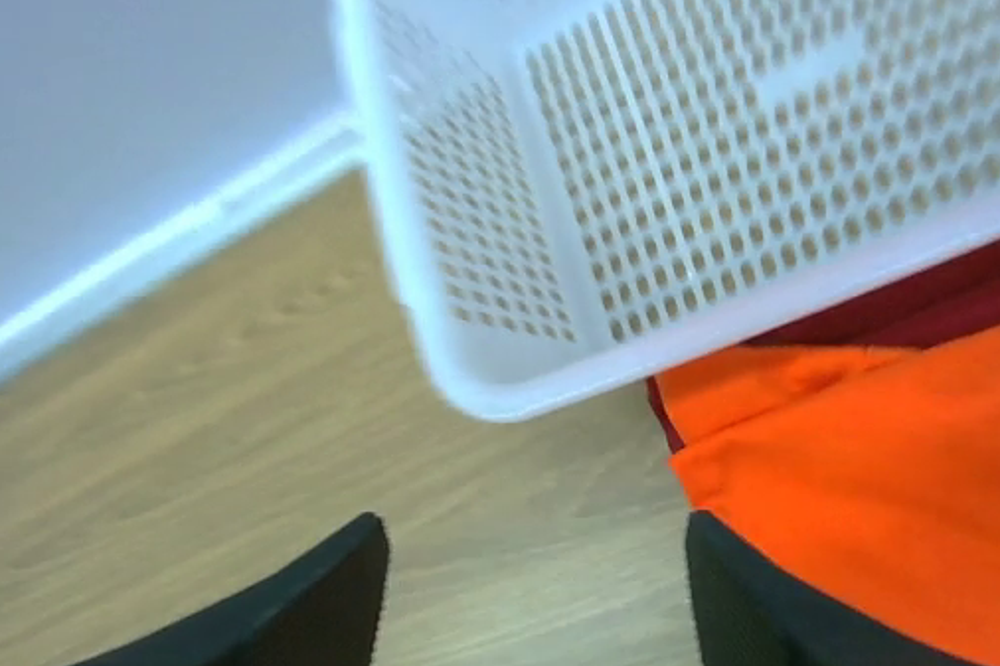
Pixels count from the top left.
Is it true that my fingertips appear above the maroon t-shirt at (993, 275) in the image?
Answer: No.
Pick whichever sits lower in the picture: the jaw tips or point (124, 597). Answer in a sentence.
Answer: Point (124, 597) is lower in the picture.
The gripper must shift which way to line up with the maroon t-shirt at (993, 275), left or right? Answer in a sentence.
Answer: Horizontally, the maroon t-shirt at (993, 275) is offset from the gripper to the right.
